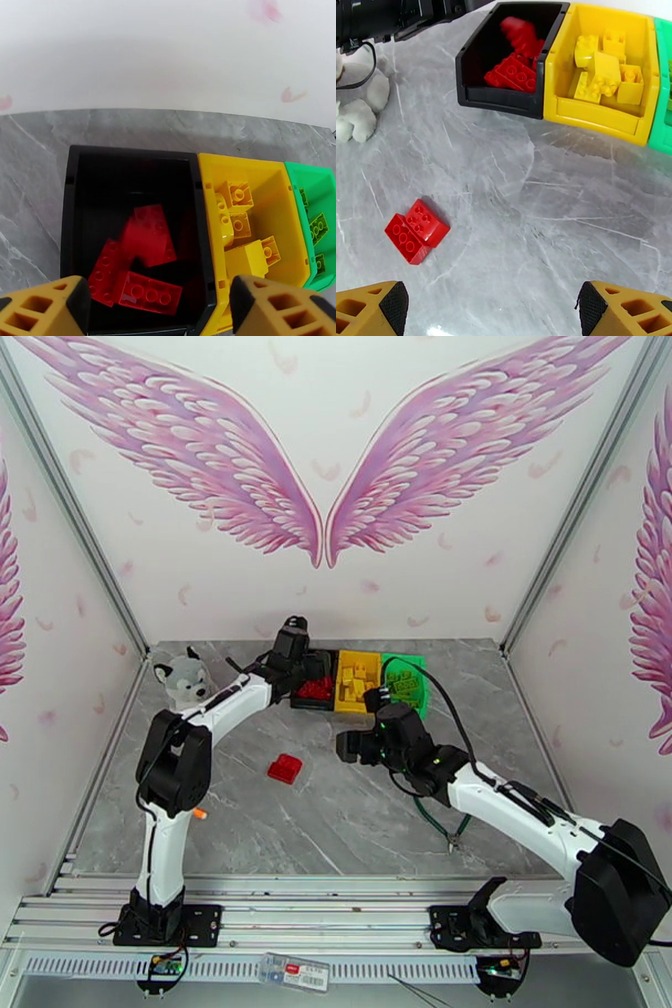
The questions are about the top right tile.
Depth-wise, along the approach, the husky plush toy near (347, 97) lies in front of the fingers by 31 centimetres.
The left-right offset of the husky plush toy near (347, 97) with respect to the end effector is 25 centimetres left.
